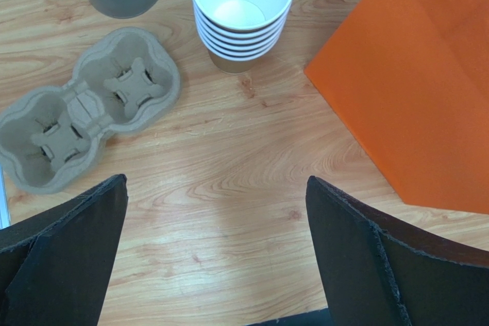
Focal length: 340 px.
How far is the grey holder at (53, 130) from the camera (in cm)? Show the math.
Real span ≈ 21.2 cm
Edge pixels: (5, 170), (167, 52)
Span in pixels = √((167 - 5)² + (170 - 52)²) = 200 px
Distance from the camera = focal length × real span / span in pixels = 340 × 21.2 / 200 = 36.0 cm
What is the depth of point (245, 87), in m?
0.427
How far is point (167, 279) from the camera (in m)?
0.404
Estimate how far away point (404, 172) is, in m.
0.363
